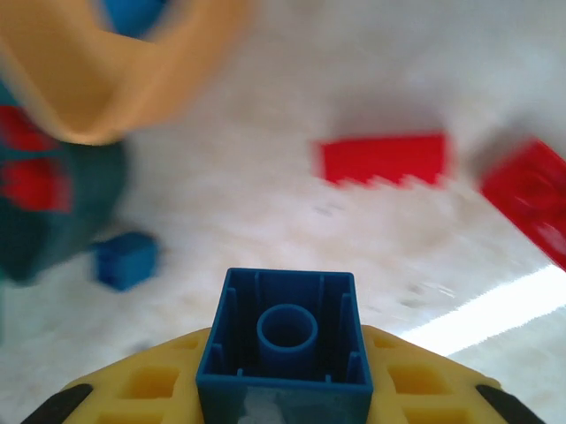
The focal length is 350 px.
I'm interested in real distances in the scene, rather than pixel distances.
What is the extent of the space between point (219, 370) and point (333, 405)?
0.024 m

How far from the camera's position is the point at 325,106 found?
7.99 inches

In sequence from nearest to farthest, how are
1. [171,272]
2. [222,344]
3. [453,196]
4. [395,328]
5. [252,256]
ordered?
[222,344]
[453,196]
[395,328]
[252,256]
[171,272]

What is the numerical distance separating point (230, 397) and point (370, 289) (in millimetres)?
169

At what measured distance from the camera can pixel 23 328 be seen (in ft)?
1.436

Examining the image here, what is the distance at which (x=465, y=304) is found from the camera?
0.643 ft

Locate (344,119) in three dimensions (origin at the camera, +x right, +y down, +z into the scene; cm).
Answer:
(3.5, -5.5, 20.0)

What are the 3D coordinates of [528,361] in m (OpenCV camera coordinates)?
(0.135, 0.080, 0.189)

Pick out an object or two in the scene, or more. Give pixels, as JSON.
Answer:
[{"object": "blue brick", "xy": [284, 340]}]

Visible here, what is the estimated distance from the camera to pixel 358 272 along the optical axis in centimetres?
22.0

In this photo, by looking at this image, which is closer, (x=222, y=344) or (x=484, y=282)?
(x=222, y=344)

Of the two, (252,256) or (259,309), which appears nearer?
(259,309)

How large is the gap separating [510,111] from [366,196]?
0.082m

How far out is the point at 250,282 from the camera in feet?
0.287

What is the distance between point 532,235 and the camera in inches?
6.13

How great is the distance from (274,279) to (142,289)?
0.868 feet

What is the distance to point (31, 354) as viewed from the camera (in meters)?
0.446

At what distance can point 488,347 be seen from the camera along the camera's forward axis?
0.644 feet
